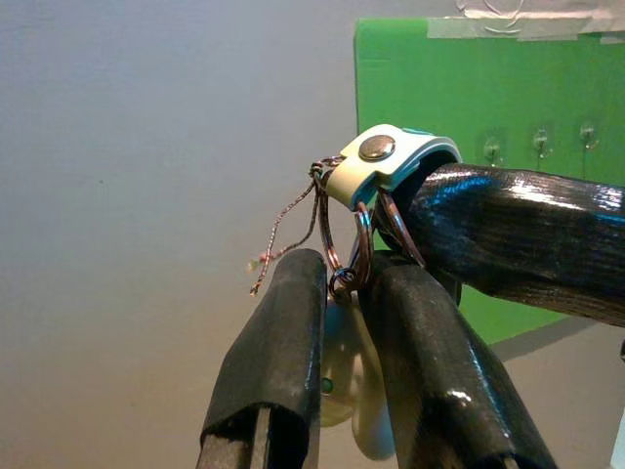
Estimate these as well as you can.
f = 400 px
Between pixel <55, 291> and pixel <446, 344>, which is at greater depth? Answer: Pixel <55, 291>.
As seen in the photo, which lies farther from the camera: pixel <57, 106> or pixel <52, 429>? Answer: Pixel <52, 429>.
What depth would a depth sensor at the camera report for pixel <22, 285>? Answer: 35.7 cm.
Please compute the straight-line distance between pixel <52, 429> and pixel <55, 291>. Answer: 15.2 cm.
